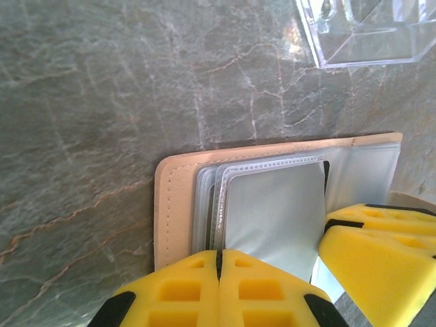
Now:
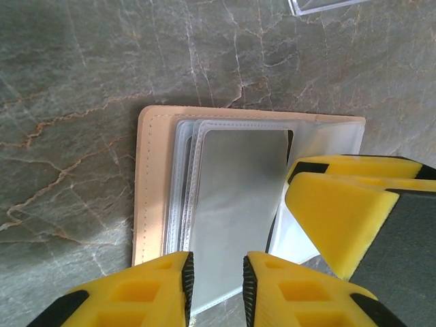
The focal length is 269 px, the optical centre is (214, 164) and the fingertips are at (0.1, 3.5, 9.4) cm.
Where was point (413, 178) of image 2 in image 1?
out of view
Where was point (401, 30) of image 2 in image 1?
[431, 66]
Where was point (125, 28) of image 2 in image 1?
[120, 112]
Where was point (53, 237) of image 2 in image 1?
out of view
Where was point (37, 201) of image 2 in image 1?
[13, 322]
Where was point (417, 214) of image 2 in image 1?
out of view
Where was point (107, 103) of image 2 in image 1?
[100, 199]
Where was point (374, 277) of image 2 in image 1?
out of view
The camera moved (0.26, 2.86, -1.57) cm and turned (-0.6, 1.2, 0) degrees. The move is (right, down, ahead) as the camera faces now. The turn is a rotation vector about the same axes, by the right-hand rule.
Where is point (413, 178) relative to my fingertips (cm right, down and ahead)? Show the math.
Same point in image 1: out of view, so can't triangulate
Depth ≈ 13.1 cm
Right of the camera = (x - centre x) · depth / focal length = (413 - 214) · 13.1 / 269 = 9.7 cm
Down from the camera = (y - centre y) · depth / focal length = (178 - 164) · 13.1 / 269 = 0.7 cm
Offset = (right, down, depth) - fingertips = (9.7, 0.7, 13.1) - (0.1, 3.5, 9.4) = (9.6, -2.8, 3.7) cm
Would the fingertips close on that exact spot? no
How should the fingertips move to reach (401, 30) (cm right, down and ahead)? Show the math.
Same point in image 1: (431, 66)
Lens distortion: small
With the camera's turn undone = (431, 66) rotated by (0.6, -1.2, 0) degrees = (423, 64)
Disparity in y = 64 - 30 = 34 px
Pixels from centre = 64 - 164 = -100 px
Depth = (focal length · move down - pixels from centre · move ahead) / disparity = (269 · 2.86 - (-100) · (-1.57)) / 34 = (769.34 - 157) / 34 = 612.34 / 34 = 18.0 cm
Right of the camera ≈ 12.7 cm
Down from the camera ≈ -9.0 cm
Offset = (right, down, depth) - fingertips = (12.7, -9.0, 18.0) - (0.1, 3.5, 9.4) = (12.6, -12.5, 8.6) cm
Would the fingertips close on that exact spot? no
